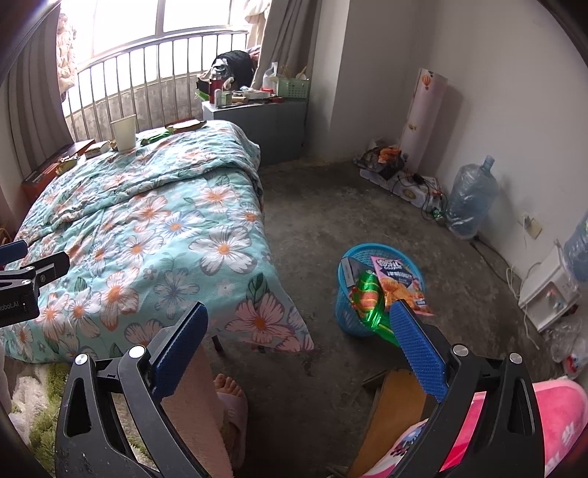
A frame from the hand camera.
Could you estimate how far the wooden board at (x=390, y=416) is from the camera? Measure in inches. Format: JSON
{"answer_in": 13.4}
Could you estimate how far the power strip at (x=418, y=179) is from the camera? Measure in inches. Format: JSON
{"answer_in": 48.6}
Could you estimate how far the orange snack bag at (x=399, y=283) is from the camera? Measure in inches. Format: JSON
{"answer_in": 21.1}
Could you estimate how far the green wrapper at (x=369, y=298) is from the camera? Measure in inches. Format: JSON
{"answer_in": 19.4}
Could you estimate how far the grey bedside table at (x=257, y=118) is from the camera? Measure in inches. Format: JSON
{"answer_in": 43.0}
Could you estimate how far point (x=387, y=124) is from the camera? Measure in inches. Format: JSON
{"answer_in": 56.2}
